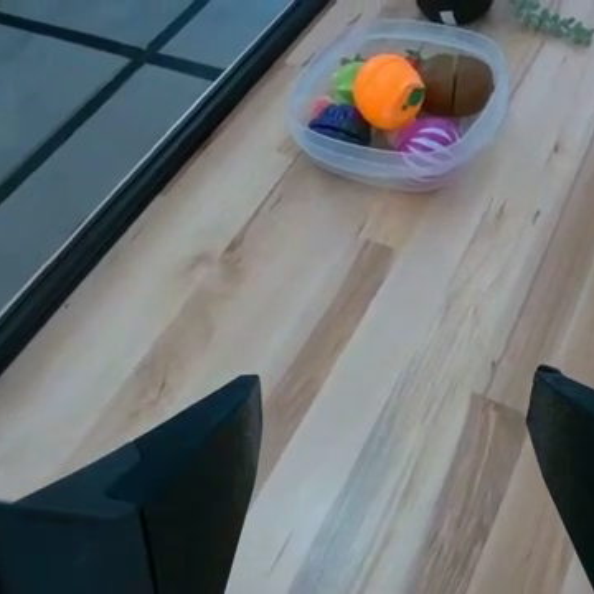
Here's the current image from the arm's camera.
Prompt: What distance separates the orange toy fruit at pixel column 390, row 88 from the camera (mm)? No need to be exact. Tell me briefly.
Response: 402 mm from the camera.

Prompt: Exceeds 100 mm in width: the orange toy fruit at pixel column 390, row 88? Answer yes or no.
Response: No.

